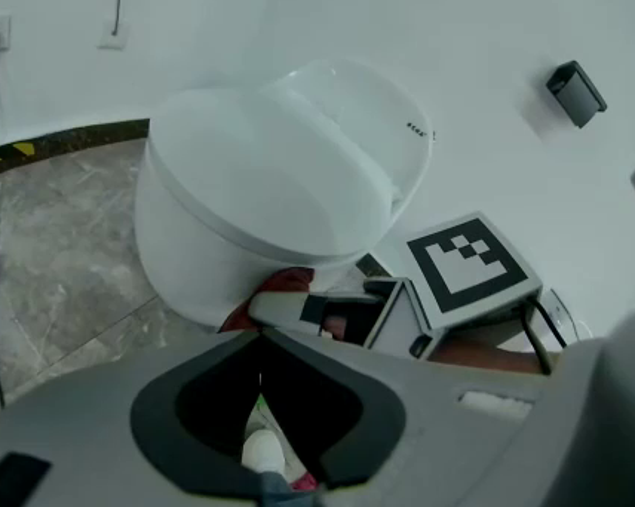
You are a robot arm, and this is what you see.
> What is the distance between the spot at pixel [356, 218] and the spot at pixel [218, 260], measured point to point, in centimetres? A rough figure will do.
About 19 cm.
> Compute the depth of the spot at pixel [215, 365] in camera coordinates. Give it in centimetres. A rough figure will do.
The spot at pixel [215, 365] sits about 7 cm away.
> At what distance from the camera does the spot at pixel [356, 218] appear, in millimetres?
About 306 mm.
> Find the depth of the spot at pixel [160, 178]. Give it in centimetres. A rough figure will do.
The depth is 17 cm.
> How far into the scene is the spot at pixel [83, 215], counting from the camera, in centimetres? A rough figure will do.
39 cm or so.
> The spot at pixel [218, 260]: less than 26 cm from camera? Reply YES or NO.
YES.
